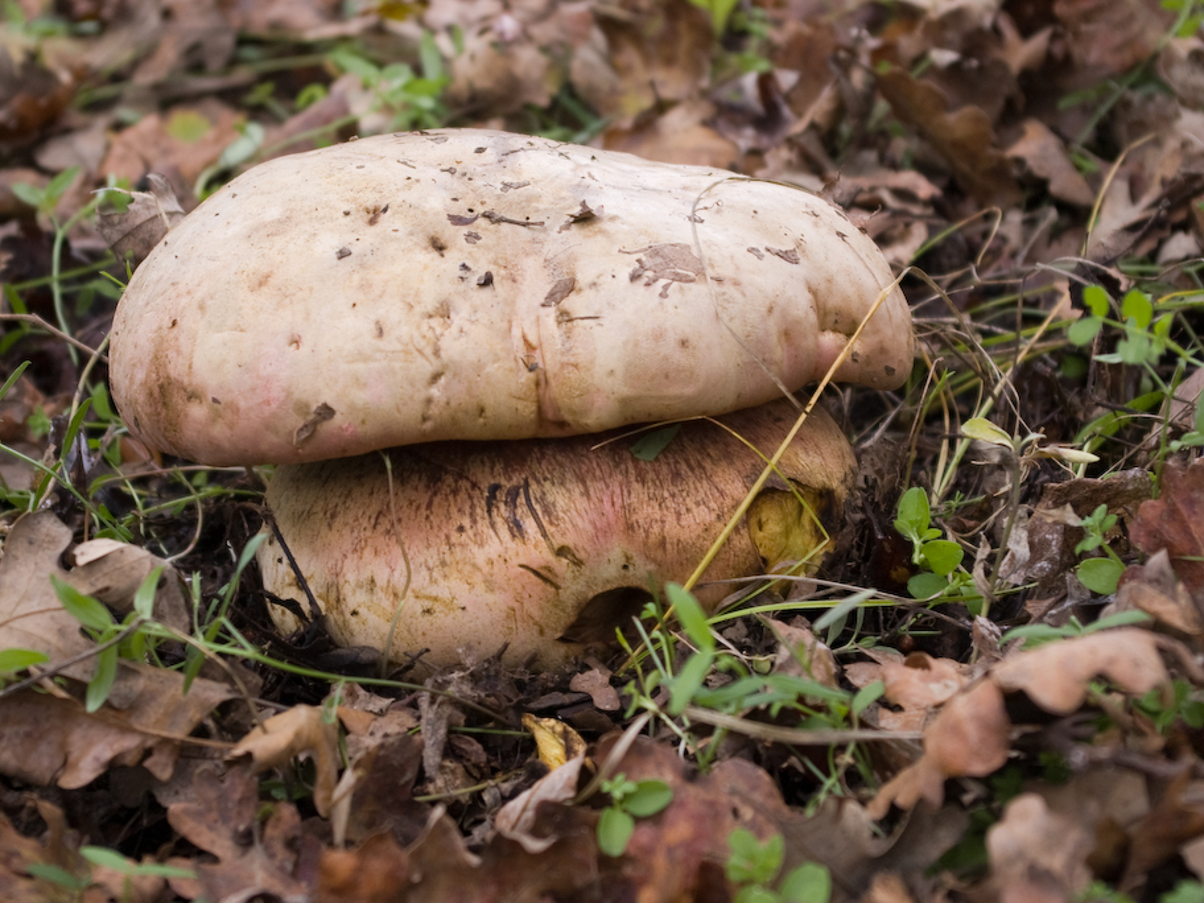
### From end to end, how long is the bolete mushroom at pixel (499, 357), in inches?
6.5 in.

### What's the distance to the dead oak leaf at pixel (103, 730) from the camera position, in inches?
9.9 in.

